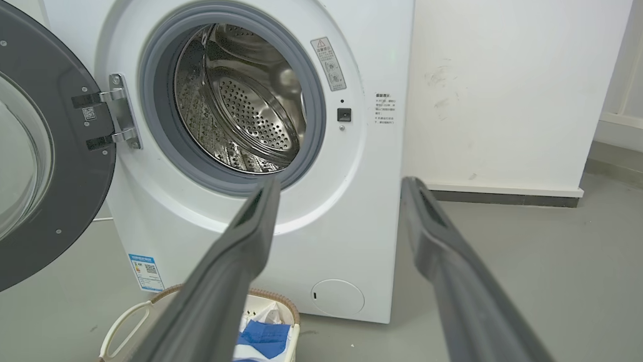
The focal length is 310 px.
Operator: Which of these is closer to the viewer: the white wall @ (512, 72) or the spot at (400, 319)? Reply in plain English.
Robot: Of the white wall @ (512, 72) and the spot at (400, 319), nearest the camera position is the spot at (400, 319).
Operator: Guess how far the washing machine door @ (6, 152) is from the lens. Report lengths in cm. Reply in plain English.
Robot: The washing machine door @ (6, 152) has a depth from the camera of 44.2 centimeters.
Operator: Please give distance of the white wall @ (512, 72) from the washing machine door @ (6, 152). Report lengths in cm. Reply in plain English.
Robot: The washing machine door @ (6, 152) lies at a distance from the white wall @ (512, 72) of about 118.4 centimeters.
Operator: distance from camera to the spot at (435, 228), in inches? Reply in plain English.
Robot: In camera coordinates, the spot at (435, 228) has a depth of 3.4 inches.
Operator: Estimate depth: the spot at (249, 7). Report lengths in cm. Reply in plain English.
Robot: The spot at (249, 7) lies at roughly 44.8 centimeters from the camera.
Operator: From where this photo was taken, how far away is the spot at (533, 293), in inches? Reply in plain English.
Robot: The spot at (533, 293) lies at roughly 29.1 inches from the camera.
